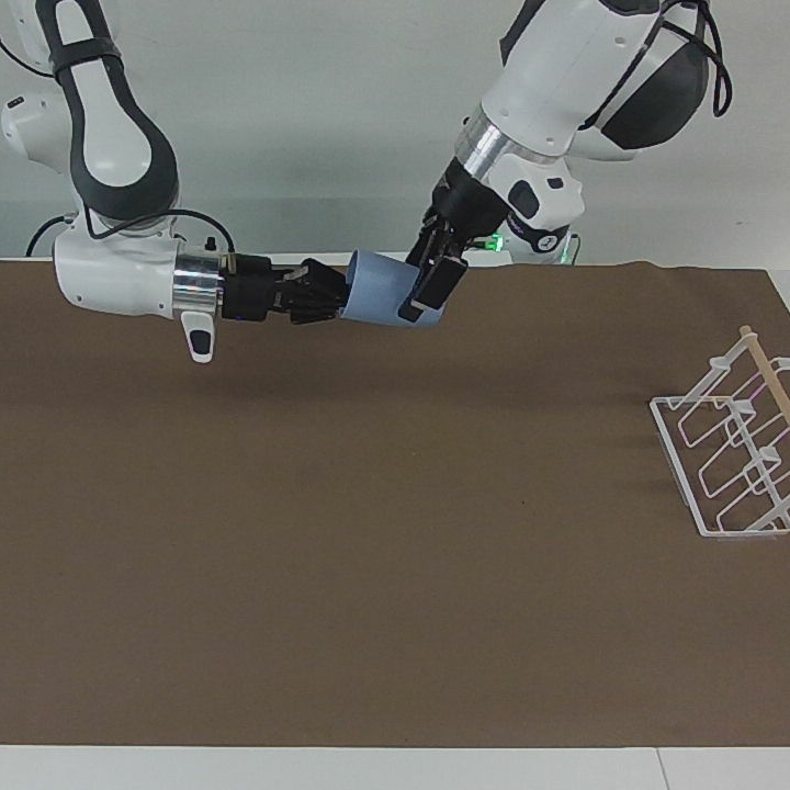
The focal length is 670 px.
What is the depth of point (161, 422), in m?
1.041
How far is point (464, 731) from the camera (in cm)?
79.1
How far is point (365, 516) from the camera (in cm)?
95.4
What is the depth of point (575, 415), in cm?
105.0
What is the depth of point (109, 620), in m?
0.862
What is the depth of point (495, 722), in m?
0.797
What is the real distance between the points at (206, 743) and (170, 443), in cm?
41.6
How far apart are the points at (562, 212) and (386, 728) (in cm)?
60.1
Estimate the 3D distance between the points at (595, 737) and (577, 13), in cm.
75.3
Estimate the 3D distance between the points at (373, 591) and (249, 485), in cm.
23.2
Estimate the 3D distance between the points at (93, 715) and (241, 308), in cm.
51.0
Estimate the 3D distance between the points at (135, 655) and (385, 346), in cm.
60.8
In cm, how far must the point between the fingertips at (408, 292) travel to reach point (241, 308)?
18.6
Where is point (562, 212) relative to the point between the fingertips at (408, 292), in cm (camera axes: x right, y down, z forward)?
10.9, -4.3, -17.2
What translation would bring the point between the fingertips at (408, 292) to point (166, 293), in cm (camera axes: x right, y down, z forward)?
-26.3, 0.6, -3.2
